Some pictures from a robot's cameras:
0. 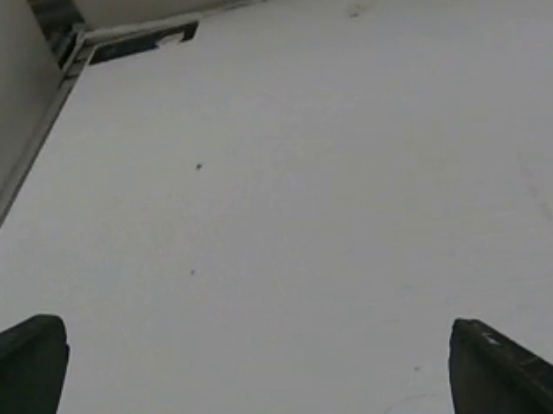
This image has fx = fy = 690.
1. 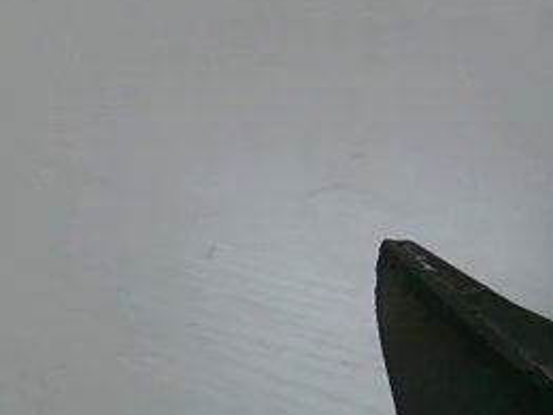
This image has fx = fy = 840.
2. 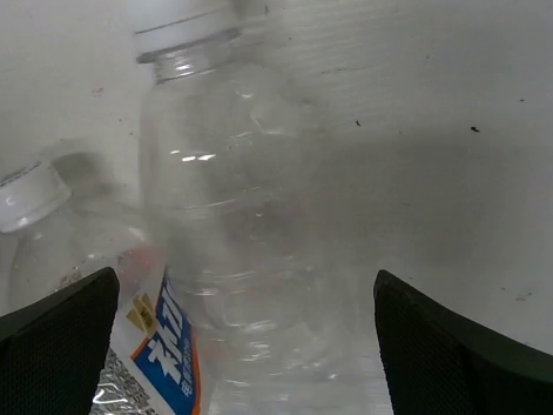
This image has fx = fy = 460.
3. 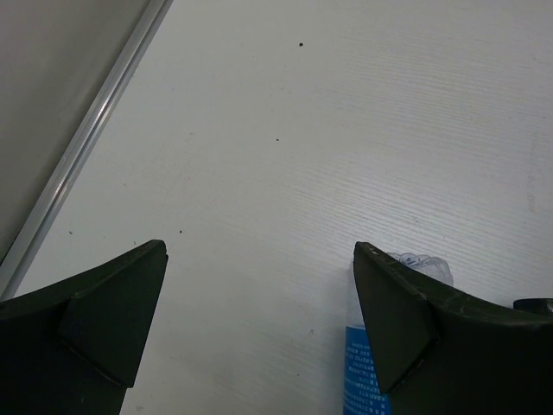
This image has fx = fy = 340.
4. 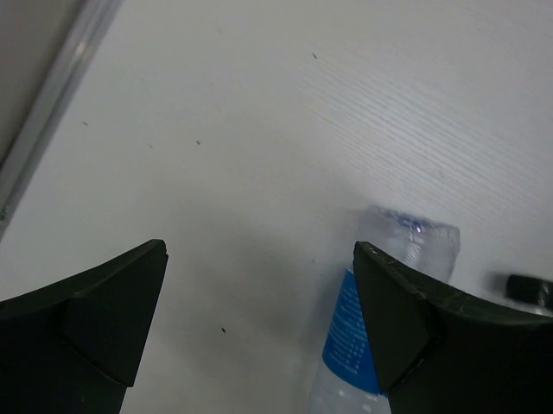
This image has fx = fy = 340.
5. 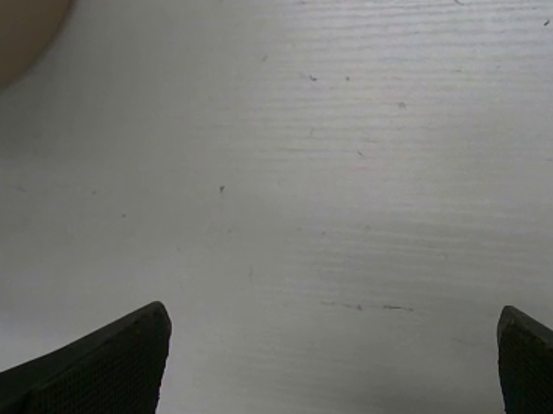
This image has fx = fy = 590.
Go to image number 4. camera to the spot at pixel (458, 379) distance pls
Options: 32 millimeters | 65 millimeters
65 millimeters

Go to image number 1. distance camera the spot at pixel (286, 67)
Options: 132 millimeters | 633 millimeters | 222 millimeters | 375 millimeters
375 millimeters

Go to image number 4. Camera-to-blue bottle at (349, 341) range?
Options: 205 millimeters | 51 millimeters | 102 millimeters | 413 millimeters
205 millimeters

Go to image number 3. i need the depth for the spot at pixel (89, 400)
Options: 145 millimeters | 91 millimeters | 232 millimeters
91 millimeters

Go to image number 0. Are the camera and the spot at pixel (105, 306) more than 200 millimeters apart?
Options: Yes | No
Yes

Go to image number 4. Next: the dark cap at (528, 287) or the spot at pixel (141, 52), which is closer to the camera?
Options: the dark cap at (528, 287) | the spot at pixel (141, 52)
the dark cap at (528, 287)

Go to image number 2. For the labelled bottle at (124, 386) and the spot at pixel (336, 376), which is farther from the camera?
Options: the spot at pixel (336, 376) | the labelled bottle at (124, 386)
the spot at pixel (336, 376)

